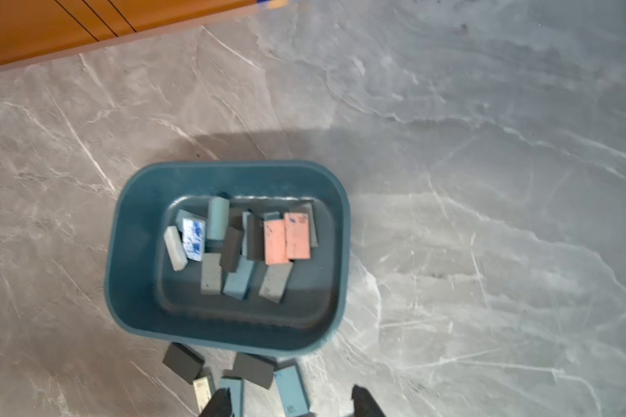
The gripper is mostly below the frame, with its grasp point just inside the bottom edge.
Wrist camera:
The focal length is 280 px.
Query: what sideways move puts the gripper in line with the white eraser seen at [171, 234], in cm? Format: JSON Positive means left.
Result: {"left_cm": 14.2}
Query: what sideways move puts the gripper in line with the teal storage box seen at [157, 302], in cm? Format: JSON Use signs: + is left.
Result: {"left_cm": 16.2}
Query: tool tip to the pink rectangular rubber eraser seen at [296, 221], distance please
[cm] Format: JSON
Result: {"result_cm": 20.9}
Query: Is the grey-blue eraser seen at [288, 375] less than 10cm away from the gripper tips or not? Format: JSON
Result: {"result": false}
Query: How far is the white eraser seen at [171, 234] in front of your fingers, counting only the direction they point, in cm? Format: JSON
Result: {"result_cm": 23.2}
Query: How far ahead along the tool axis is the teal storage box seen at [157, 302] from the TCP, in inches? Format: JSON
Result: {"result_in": 8.1}
